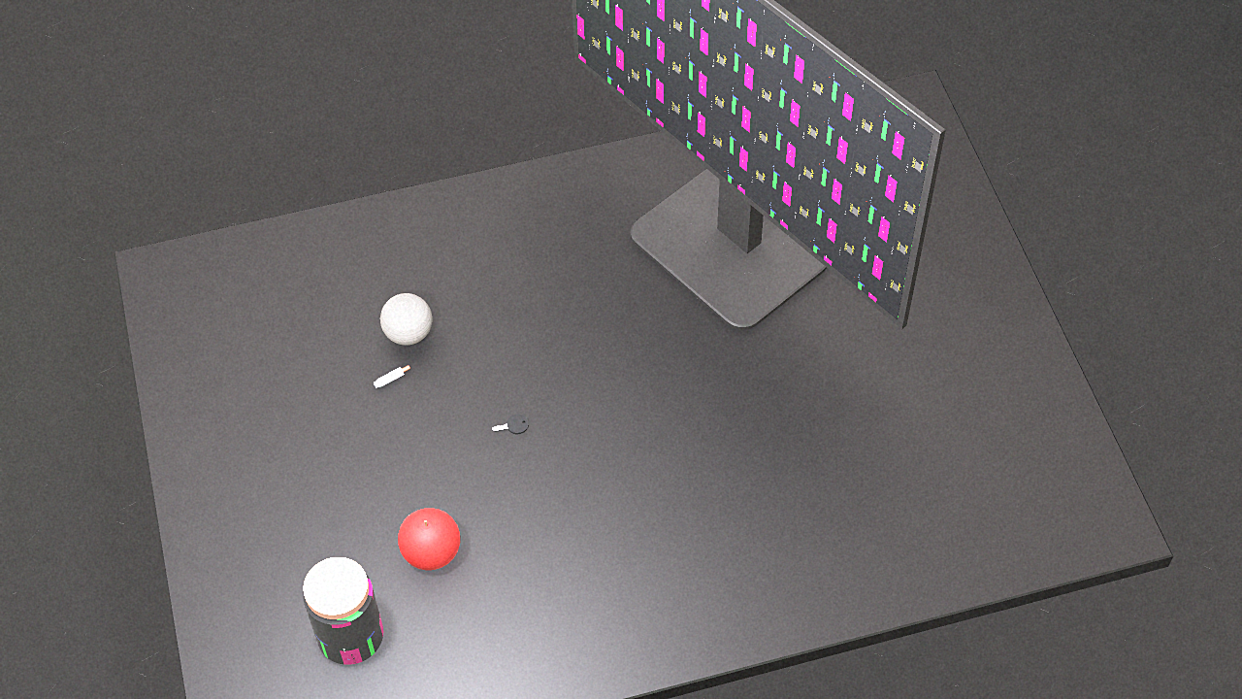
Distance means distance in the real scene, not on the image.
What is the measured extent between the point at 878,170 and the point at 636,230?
0.48m

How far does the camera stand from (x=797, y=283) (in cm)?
240.5

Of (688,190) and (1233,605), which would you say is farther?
(1233,605)

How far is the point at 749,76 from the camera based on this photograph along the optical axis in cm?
214.7

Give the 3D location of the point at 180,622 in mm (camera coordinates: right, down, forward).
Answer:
(-500, 310, 2169)

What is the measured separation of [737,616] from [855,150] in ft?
1.77

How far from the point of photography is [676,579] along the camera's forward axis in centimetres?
219.1

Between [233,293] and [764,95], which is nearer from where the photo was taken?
[764,95]

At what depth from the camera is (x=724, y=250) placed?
243.5cm

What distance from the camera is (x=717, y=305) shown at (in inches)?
94.04

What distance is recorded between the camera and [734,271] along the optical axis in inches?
95.17

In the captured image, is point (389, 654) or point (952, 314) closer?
point (389, 654)

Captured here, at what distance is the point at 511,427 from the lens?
90.62 inches

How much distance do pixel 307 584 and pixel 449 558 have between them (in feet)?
0.62

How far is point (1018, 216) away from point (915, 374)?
1.33 m

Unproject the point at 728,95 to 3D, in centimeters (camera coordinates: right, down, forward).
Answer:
(12.4, -29.4, 221.0)

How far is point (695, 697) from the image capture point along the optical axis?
3058 mm
